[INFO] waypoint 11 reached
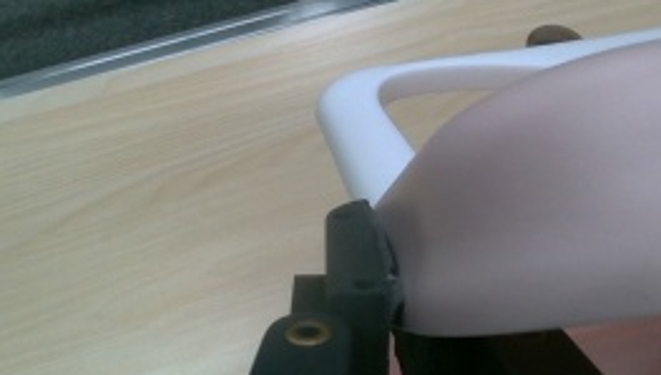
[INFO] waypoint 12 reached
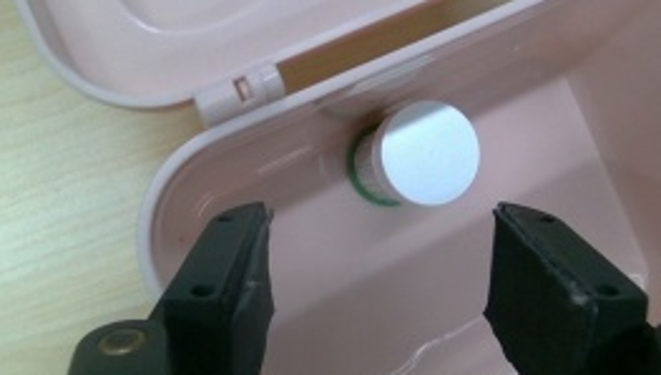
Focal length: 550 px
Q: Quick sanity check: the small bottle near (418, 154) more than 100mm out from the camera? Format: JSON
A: {"result": true}
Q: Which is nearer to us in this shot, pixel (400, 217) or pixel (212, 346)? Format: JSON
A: {"result": "pixel (212, 346)"}
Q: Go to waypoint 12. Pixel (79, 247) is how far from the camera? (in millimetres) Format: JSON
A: {"result_mm": 232}
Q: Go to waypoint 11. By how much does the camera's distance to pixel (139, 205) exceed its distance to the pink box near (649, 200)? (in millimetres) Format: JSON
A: {"result_mm": 299}
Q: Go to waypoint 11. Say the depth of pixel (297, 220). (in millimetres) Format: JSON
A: {"result_mm": 353}
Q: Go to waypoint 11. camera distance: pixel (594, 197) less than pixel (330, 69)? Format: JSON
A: {"result": true}
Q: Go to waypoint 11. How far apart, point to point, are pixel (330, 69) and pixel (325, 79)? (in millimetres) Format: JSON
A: {"result_mm": 10}
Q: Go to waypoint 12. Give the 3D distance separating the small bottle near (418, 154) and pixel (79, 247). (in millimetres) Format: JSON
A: {"result_mm": 148}
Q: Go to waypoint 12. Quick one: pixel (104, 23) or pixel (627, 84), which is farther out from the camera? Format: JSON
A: {"result": "pixel (627, 84)"}
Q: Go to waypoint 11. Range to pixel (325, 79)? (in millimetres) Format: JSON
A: {"result_mm": 407}
